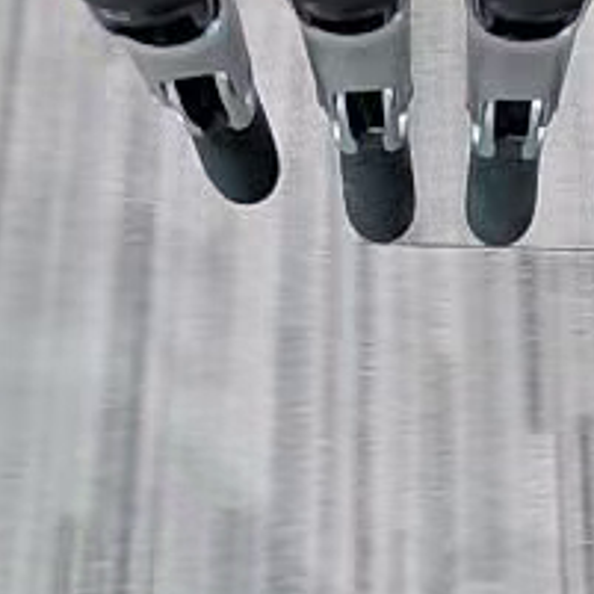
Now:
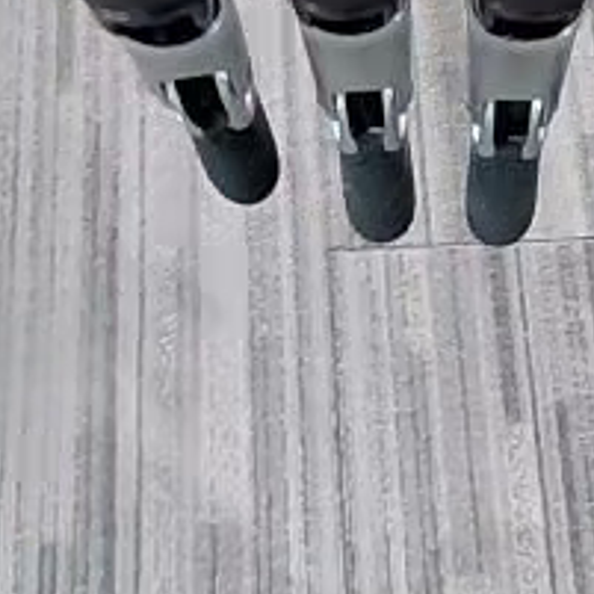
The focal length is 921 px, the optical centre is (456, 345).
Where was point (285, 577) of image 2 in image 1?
[298, 568]
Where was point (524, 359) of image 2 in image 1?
[552, 368]
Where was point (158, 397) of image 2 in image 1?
[184, 378]
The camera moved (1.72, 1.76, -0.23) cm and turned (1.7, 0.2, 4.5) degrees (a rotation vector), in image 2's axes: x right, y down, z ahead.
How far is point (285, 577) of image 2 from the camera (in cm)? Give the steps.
Match in image 1: (298, 568)
Lens distortion: small
Corrected for the turn = (298, 568) rotated by (-1.7, -0.2, -4.5) degrees = (313, 609)
Disparity in y = 609 − 577 = 32 px
Pixels from centre = 609 − 345 = 264 px
Depth = (focal length × move down − pixels from centre × move ahead) ÷ disparity = (921 × 1.76 − 264 × (-0.23)) ÷ 32 = (1620.96 − (-60.72)) ÷ 32 = 1681.68 ÷ 32 = 52.6 cm
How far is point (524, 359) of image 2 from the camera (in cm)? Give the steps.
Match in image 1: (552, 368)
Lens distortion: small
Corrected for the turn = (552, 368) rotated by (-1.7, -0.2, -4.5) degrees = (551, 388)
Disparity in y = 388 − 359 = 29 px
Pixels from centre = 388 − 345 = 43 px
Depth = (focal length × move down − pixels from centre × move ahead) ÷ disparity = (921 × 1.76 − 43 × (-0.23)) ÷ 29 = (1620.96 − (-9.89)) ÷ 29 = 1630.85 ÷ 29 = 56.2 cm
